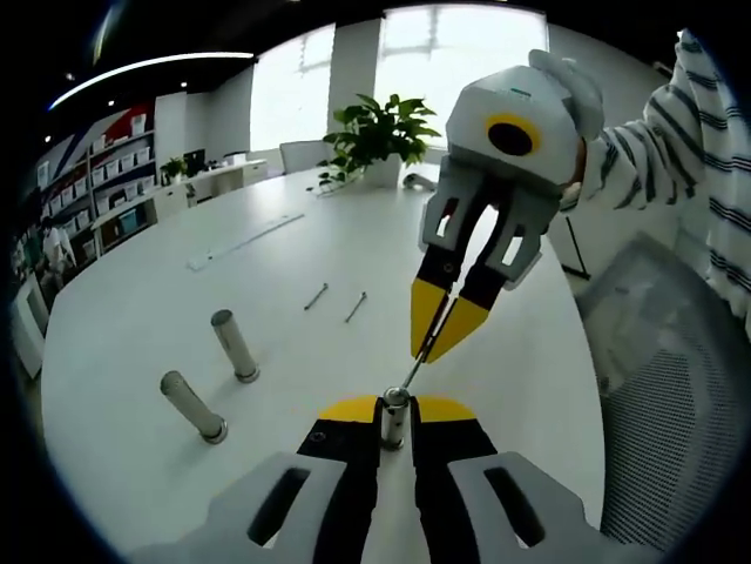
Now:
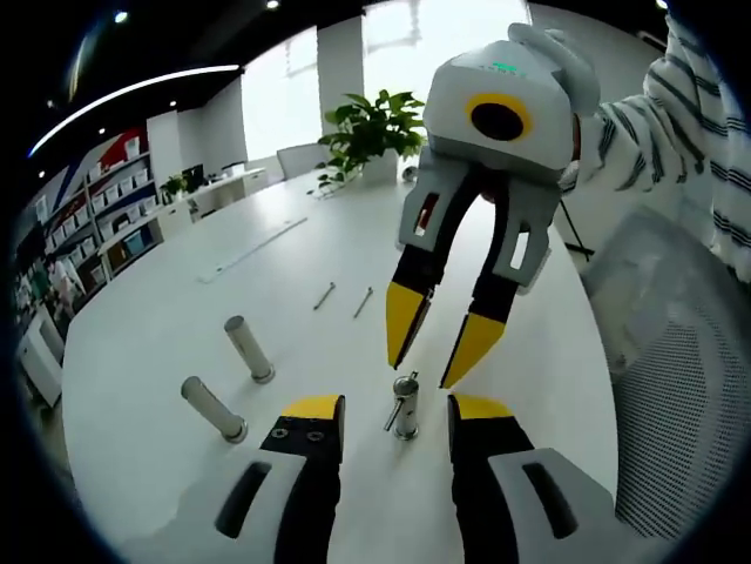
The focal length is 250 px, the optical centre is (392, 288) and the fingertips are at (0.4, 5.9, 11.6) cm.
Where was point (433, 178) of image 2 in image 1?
[453, 184]
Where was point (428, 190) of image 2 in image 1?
[449, 195]
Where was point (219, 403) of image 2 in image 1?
[199, 401]
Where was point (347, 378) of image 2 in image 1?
[337, 383]
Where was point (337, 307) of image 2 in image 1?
[328, 309]
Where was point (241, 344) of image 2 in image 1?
[226, 340]
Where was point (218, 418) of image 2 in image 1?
[197, 417]
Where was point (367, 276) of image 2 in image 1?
[362, 281]
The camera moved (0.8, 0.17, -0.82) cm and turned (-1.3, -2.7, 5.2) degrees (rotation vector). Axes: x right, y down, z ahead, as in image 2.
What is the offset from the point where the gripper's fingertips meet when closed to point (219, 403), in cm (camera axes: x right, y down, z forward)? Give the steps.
Same point in image 1: (199, 401)
Lens distortion: too large to triangulate
Depth ~ 13.3 cm
Right of the camera ~ -12.4 cm
Down from the camera ~ 8.3 cm
From the fingertips = (right, down, depth) - fingertips = (-12.4, 8.3, 13.3) - (0.4, 5.9, 11.6) = (-12.8, 2.4, 1.7) cm
Between the fingers? no
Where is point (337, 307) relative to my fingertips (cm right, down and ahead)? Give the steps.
Same point in image 1: (328, 309)
Lens distortion: small
With the camera's turn undone = (328, 309) rotated by (1.3, 2.7, -5.2) degrees = (342, 308)
Shift in x = 342 - 337 = 5 px, too small to triangulate
Depth ~ 28.1 cm
Right of the camera = (x - centre x) * depth / focal length = (337 - 392) * 28.1 / 250 = -6.2 cm
Down from the camera = (y - centre y) * depth / focal length = (307 - 288) * 28.1 / 250 = 2.1 cm
From the fingertips = (right, down, depth) - fingertips = (-6.2, 2.1, 28.1) - (0.4, 5.9, 11.6) = (-6.6, -3.8, 16.5) cm
Between the fingers? no
